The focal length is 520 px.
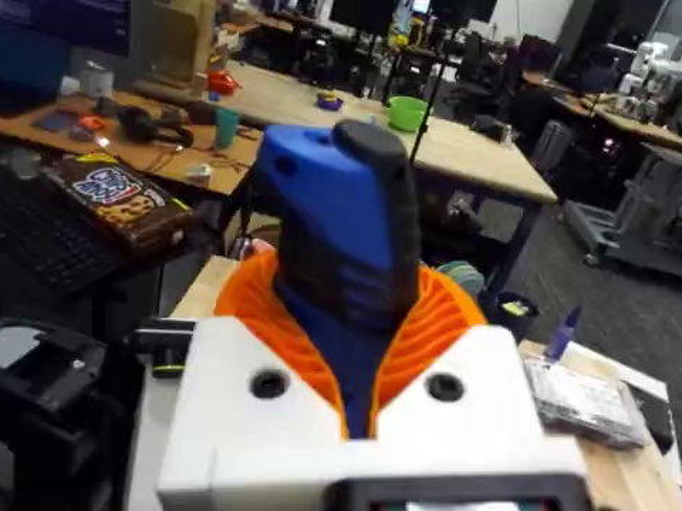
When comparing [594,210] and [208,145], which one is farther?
[594,210]

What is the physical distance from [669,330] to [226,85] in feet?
9.060

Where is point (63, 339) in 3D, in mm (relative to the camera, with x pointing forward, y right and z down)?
(410, -219, 67)

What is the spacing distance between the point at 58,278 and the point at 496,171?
196.3cm

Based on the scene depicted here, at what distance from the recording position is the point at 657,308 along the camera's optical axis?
10.464 ft

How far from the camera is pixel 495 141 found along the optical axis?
285.0cm

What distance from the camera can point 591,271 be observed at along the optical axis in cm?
345.4

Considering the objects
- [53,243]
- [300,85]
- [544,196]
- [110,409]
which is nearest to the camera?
[110,409]

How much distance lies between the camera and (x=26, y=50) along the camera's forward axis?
5.618 ft

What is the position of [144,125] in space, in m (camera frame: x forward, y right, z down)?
(1.570, -0.596, -0.395)

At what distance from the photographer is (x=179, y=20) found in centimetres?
217.0

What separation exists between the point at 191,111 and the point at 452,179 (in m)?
1.093

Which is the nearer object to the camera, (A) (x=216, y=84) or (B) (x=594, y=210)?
(A) (x=216, y=84)

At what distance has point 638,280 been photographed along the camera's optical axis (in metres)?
3.528

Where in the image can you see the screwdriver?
(336,185)

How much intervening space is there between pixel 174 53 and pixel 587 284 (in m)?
2.700

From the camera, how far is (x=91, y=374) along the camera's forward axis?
39.1 cm

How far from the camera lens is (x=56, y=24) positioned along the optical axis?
169.6 cm
